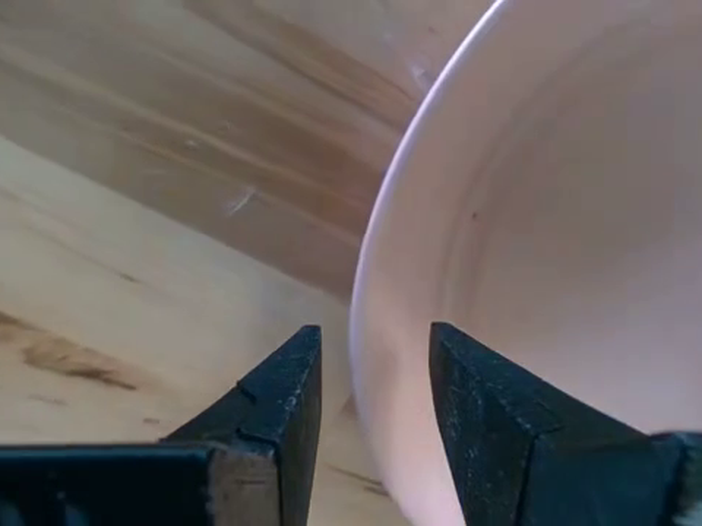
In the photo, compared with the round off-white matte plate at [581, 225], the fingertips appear lower.
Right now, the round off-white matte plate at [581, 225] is 62 millimetres from the gripper tips.
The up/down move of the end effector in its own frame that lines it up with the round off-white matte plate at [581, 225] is 22 millimetres up.
